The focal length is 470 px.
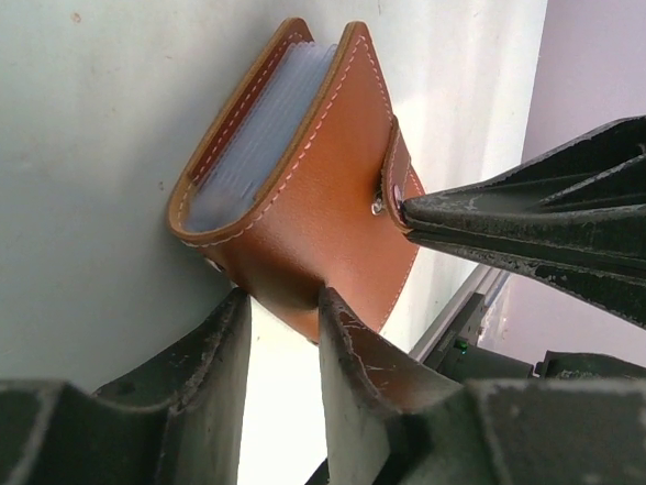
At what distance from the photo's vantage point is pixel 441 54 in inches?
10.24

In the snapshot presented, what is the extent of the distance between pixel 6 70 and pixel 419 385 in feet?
0.289

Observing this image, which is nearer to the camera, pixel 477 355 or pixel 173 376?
pixel 173 376

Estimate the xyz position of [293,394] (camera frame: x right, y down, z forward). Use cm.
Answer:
(-1.3, 6.4, 19.7)

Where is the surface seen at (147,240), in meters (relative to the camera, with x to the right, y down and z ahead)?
(-0.043, -0.001, 0.113)

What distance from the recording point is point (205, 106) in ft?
0.395

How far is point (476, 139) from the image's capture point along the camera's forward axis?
35.5cm

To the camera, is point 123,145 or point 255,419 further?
point 255,419

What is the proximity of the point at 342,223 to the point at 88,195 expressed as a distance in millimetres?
68

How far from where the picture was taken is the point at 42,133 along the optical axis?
86 mm

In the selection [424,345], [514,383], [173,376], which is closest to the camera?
[514,383]

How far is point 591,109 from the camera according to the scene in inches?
21.82

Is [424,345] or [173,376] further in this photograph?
[424,345]

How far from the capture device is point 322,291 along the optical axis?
13.9 centimetres

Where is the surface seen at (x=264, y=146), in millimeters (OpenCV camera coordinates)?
(-15, -24, 118)

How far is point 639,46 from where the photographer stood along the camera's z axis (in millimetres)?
514

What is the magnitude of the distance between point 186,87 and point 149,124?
14 mm

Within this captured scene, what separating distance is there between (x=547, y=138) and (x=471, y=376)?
353mm

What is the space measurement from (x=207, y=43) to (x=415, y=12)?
0.454ft

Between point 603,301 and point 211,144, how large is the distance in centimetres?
10.8

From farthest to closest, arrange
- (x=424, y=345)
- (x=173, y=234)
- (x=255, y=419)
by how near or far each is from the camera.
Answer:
(x=424, y=345)
(x=255, y=419)
(x=173, y=234)

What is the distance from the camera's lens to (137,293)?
114mm

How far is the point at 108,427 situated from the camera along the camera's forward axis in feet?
0.132
